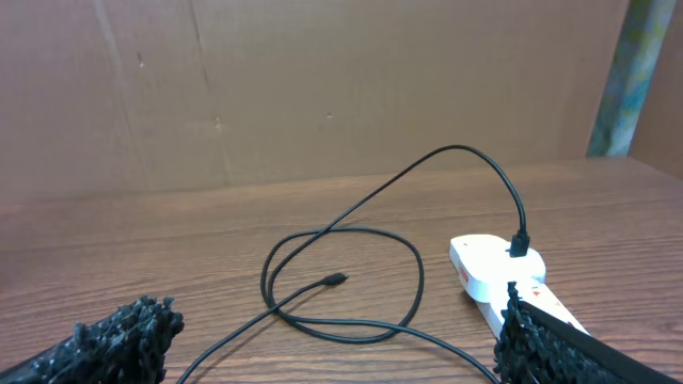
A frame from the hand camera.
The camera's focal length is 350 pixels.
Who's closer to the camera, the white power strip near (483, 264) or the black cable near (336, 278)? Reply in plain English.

The white power strip is closest.

